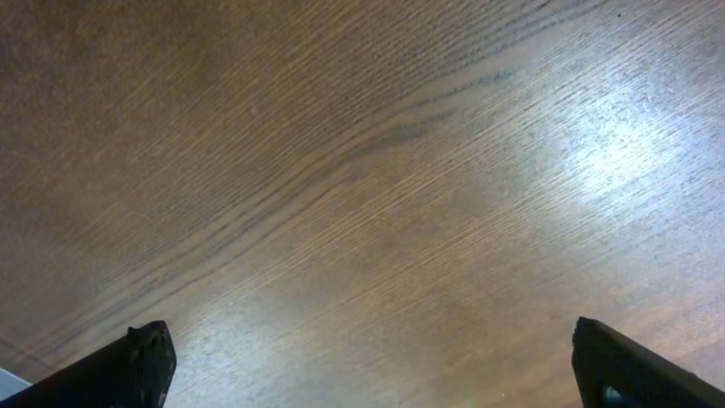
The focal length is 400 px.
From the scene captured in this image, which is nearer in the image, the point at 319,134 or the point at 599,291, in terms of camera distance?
the point at 319,134

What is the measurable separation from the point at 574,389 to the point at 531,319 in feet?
0.325

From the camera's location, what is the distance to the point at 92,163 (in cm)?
21.5

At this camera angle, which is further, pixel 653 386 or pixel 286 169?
pixel 286 169

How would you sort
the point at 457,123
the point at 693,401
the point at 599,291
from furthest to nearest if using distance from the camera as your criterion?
1. the point at 599,291
2. the point at 457,123
3. the point at 693,401

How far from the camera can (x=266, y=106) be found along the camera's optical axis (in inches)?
8.00

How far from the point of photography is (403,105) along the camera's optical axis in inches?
8.08

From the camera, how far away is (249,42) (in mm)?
187

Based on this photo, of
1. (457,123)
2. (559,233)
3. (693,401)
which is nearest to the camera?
(693,401)

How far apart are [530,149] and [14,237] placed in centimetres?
30.8

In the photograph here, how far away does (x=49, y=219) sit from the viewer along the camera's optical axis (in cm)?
23.1

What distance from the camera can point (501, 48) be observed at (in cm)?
19.2

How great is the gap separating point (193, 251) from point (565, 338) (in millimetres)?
273

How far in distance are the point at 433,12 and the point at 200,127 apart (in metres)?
0.131

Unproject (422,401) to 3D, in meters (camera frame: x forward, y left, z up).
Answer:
(0.330, -0.050, -0.164)

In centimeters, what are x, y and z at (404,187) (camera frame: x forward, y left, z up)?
(22.9, -2.4, 1.0)

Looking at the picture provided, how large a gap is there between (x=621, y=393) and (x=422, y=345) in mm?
234

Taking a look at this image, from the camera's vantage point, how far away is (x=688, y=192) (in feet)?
0.778

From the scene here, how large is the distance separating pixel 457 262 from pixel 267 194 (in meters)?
0.127

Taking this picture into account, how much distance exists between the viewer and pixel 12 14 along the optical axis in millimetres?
178

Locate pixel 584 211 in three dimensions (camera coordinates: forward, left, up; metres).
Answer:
(0.242, -0.136, -0.005)

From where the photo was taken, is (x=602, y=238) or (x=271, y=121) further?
(x=602, y=238)

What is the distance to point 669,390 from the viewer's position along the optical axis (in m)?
0.064
